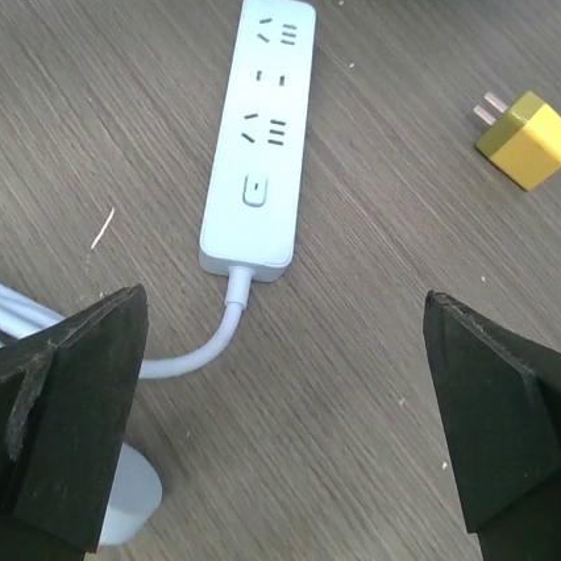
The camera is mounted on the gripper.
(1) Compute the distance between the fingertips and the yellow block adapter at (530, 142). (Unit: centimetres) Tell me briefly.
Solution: 21.1cm away.
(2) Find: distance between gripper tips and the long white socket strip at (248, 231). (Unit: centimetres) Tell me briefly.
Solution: 9.5cm.
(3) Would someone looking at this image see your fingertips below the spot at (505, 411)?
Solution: No.
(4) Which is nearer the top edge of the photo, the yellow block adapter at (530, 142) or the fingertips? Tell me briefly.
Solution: The yellow block adapter at (530, 142) is closer to the top edge than the fingertips.
